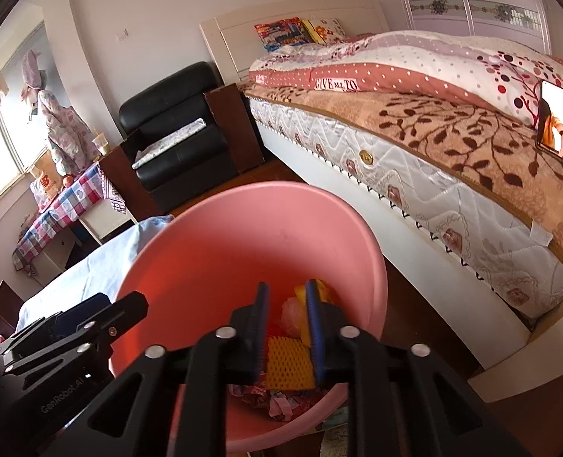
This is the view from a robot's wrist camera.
From this vantage point, how far off is the surface at (281, 242) (meters)?
0.26

How far from the camera would you say the surface at (193, 50) is (meters)?
1.37

For the surface at (199, 95) and the surface at (156, 224), how much farther from the camera is the first (meters)?
1.14

What's the 3D distance the surface at (199, 95) to the surface at (281, 242) (meters)?
1.66

Could you work out the distance between the surface at (156, 224) and the surface at (140, 218) (meters)?
1.23

Roughly how far is the surface at (193, 50) from the surface at (235, 267) in the actual scene (meters)?
1.93

What's the distance from my viewpoint to the surface at (235, 267) (meters)?
0.27

I'd like the distance from the camera to the surface at (253, 37). Give it in meters.
1.35

